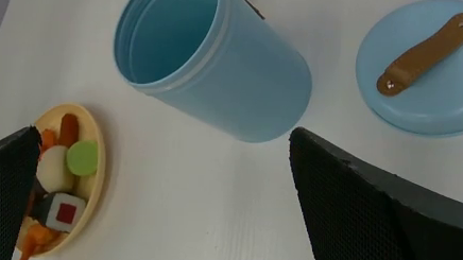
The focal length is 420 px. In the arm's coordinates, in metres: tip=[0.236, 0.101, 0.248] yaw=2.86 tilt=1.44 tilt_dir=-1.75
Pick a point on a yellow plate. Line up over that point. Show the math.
Yellow plate: at (88, 188)
Going straight down, the gripper lands at: (360, 227)
Gap right in the image: about -0.304 m
Gap up in the image: about 0.080 m
Image right, in the arm's axes = (cos(yaw), sin(yaw)) = (cos(2.86), sin(2.86)) = (-0.961, 0.278)
Image up, in the arm's axes = (-sin(yaw), cos(yaw)) = (-0.278, -0.961)
Move = gap right * image right + gap up * image up = -0.304 * (-0.961, 0.278) + 0.080 * (-0.278, -0.961) = (0.270, -0.161) m
Goal = tip + move = (0.236, 0.101) + (0.270, -0.161) = (0.506, -0.060) m
Distance to move = sqrt(0.270^2 + (-0.161)^2) = 0.314 m
Lined up already (within 0.02 m)? 0.314 >= 0.02, so no
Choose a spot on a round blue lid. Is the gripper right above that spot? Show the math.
Round blue lid: at (461, 93)
Going straight down, the gripper lands at: (360, 227)
Gap right in the image: about 0.092 m
Gap up in the image: about 0.075 m
Image right, in the arm's axes = (cos(yaw), sin(yaw)) = (cos(2.86), sin(2.86)) = (-0.961, 0.278)
Image up, in the arm's axes = (-sin(yaw), cos(yaw)) = (-0.278, -0.961)
Move = gap right * image right + gap up * image up = 0.092 * (-0.961, 0.278) + 0.075 * (-0.278, -0.961) = (-0.109, -0.046) m
Goal = tip + move = (0.236, 0.101) + (-0.109, -0.046) = (0.127, 0.055) m
Distance to move = sqrt((-0.109)^2 + (-0.046)^2) = 0.118 m
Lined up (within 0.02 m)? 0.118 >= 0.02, so no
